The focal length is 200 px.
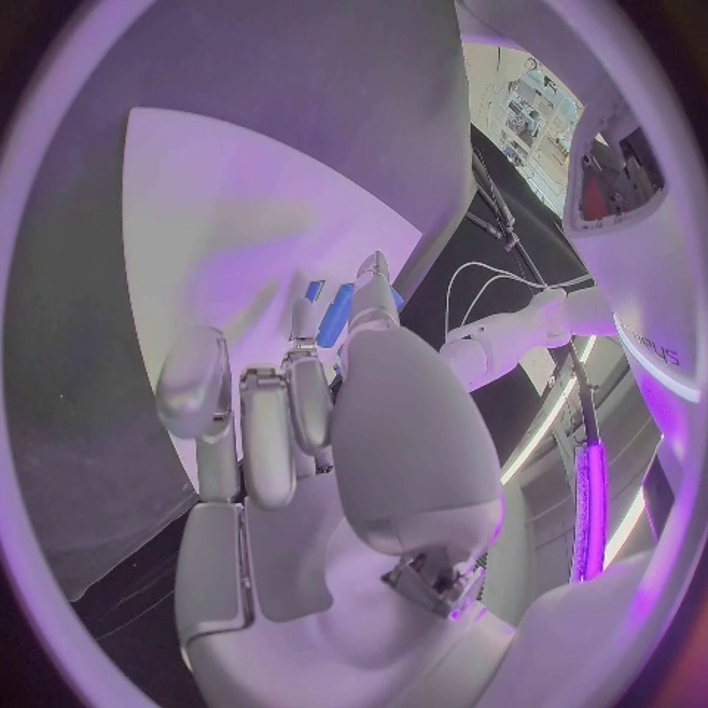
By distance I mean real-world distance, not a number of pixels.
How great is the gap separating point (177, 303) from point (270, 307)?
7.0 centimetres

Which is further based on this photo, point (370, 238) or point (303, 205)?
point (370, 238)

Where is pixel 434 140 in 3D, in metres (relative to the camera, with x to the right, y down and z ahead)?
(0.092, -0.179, 0.153)

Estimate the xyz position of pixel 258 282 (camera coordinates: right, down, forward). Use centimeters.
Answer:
(-5.5, -3.5, 11.4)

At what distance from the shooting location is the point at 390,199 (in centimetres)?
16.8

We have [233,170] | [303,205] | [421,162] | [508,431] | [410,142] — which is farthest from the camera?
[508,431]

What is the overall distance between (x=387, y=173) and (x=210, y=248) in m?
0.14

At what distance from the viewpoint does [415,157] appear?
15.0 centimetres

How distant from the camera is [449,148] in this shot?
18.5 centimetres

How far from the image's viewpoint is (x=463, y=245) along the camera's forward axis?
2.113 ft

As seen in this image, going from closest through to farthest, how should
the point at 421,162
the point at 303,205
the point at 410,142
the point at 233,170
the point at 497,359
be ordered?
the point at 233,170 < the point at 303,205 < the point at 410,142 < the point at 421,162 < the point at 497,359

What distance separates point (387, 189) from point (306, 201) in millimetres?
92

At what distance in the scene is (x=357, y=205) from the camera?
138 millimetres

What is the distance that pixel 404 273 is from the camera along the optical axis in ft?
1.33

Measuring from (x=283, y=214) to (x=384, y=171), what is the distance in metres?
0.09

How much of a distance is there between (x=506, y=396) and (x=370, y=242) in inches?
47.47

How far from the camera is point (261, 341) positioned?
15.9 centimetres

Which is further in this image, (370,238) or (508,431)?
(508,431)

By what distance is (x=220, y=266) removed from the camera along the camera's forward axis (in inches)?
3.35

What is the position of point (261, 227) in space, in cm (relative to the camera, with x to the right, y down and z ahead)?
(-4.4, -5.2, 9.1)

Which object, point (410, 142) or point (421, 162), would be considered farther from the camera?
point (421, 162)

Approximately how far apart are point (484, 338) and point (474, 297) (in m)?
0.40

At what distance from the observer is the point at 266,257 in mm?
106
